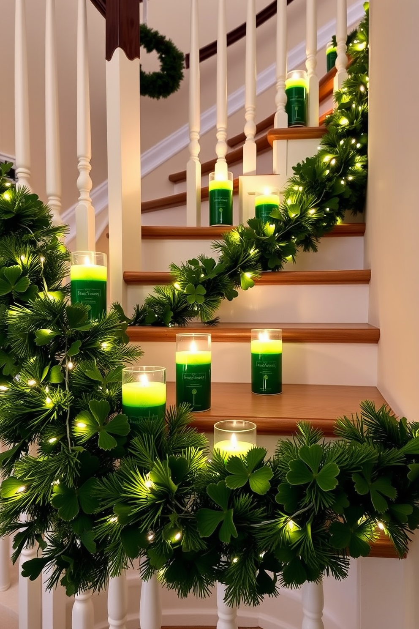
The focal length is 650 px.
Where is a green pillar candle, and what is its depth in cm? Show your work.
Location: (88, 283)
Opposite edges: (82, 251), (96, 319)
Apparent size = sqrt((96 - 82)**2 + (319 - 251)**2) = 69 px
True size ~ 19.1 cm
Distance = focal length * true size / apparent size = 650 * 19.1 / 69 = 179.9 cm
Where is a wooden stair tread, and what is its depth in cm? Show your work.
Location: (246, 332)
Opposite edges: (127, 332), (379, 332)
Apparent size = 379 - 127 = 252 px
True size ~ 78.3 cm
Distance = focal length * true size / apparent size = 650 * 78.3 / 252 = 202.0 cm
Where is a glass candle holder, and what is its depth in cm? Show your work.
Location: (193, 370)
Opposite edges: (192, 334), (195, 410)
Apparent size = sqrt((195 - 192)**2 + (410 - 334)**2) = 76 px
True size ~ 20.1 cm
Distance = focal length * true size / apparent size = 650 * 20.1 / 76 = 171.9 cm
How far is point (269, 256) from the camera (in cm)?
217.8
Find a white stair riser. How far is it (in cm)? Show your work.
Location: (294, 362)
Opposite edges: (141, 358), (375, 365)
Apparent size = sqrt((375 - 141)**2 + (365 - 358)**2) = 234 px
True size ~ 72.6 cm
Distance = focal length * true size / apparent size = 650 * 72.6 / 234 = 201.7 cm
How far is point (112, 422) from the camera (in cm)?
146.7
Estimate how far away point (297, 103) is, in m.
2.684
